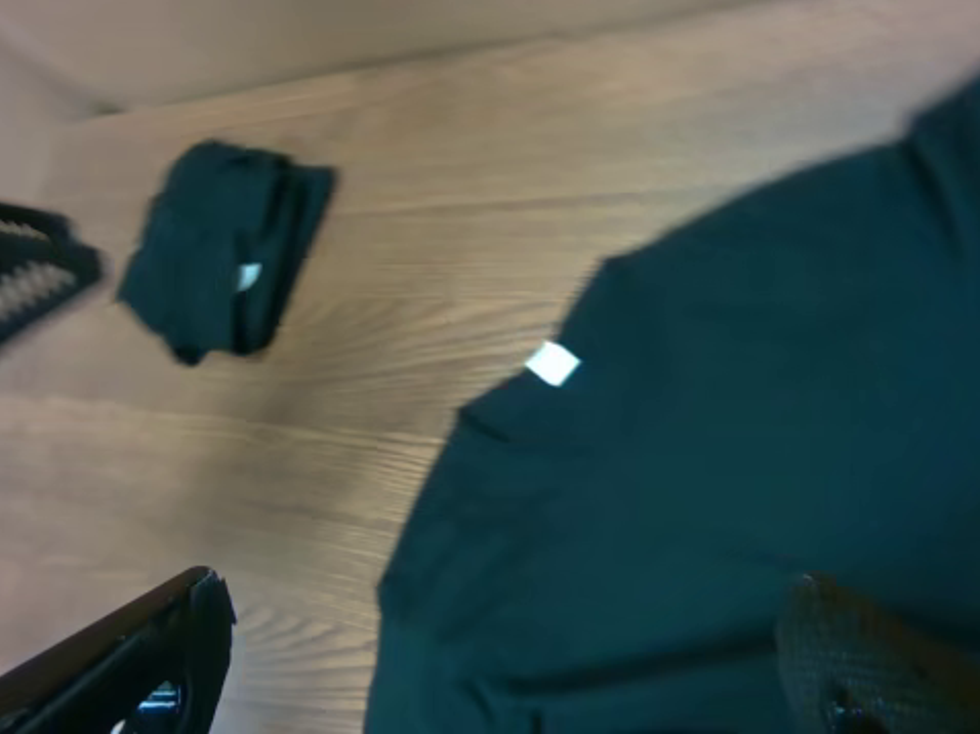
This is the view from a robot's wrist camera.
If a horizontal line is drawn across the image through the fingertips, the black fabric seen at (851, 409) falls above it.
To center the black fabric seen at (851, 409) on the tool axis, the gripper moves 23 cm right and 14 cm down.
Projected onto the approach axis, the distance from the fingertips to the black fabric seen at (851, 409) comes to 31 cm.
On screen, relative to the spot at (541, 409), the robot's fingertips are lower.
